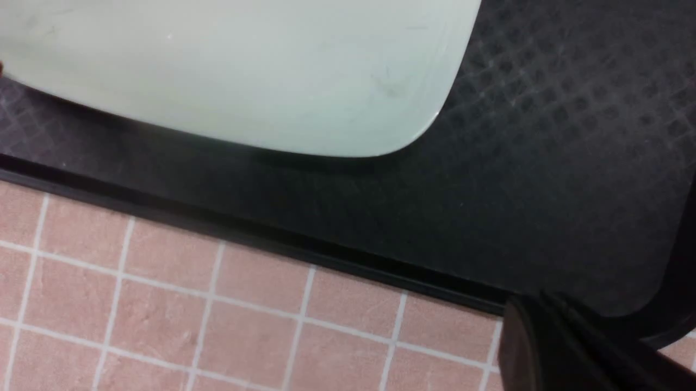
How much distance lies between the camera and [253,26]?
24.4cm

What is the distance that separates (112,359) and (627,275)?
0.858ft

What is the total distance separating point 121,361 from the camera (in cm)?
26.1

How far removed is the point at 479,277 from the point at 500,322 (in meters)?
0.024

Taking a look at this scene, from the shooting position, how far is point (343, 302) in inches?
9.77

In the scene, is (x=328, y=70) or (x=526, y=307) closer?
(x=526, y=307)

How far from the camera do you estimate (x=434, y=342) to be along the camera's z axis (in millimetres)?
244

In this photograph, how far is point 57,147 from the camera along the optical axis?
256mm

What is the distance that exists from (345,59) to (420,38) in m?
0.037

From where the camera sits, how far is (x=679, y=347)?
0.753 ft

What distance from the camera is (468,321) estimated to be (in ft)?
0.793

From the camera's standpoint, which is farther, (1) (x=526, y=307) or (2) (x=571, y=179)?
(2) (x=571, y=179)

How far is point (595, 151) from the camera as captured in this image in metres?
0.232

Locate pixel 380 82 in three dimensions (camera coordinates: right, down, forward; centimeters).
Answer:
(1.1, -6.0, 24.0)

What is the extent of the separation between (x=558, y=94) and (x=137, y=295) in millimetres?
233

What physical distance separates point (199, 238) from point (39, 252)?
0.087 m

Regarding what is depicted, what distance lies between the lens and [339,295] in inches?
9.77

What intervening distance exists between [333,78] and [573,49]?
0.114m

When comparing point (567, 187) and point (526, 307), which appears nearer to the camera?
point (526, 307)

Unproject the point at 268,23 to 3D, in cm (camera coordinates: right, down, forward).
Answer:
(-4.4, -8.9, 24.3)

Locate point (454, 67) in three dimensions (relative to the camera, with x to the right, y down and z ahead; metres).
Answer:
(0.046, -0.066, 0.237)
